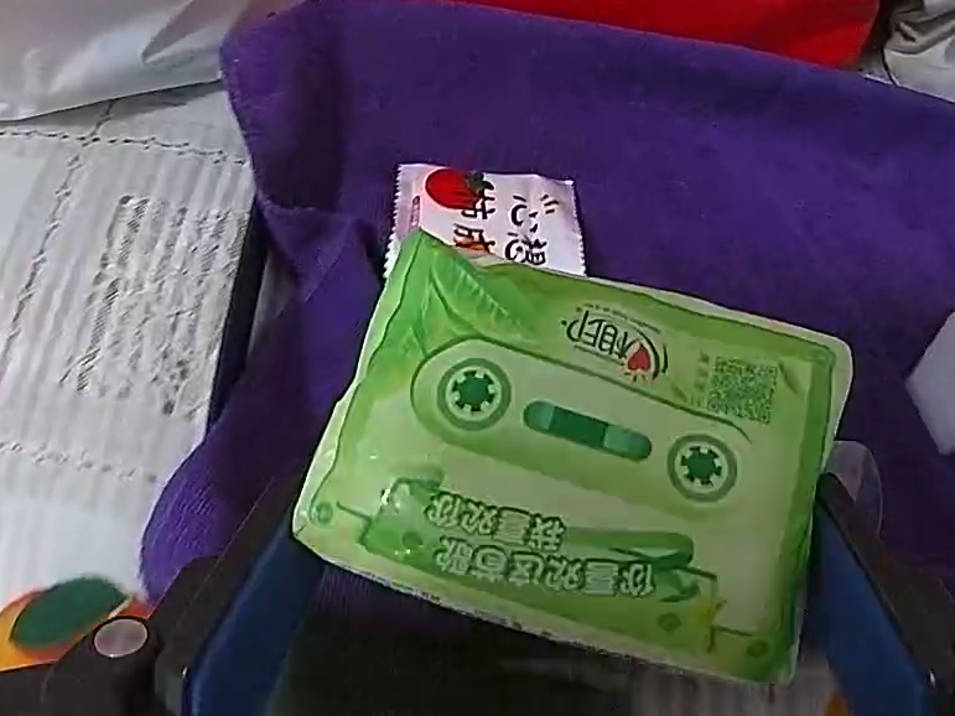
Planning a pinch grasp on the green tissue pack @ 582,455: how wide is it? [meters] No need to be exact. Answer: 0.07 m.
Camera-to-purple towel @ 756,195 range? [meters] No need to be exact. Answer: 0.29 m.
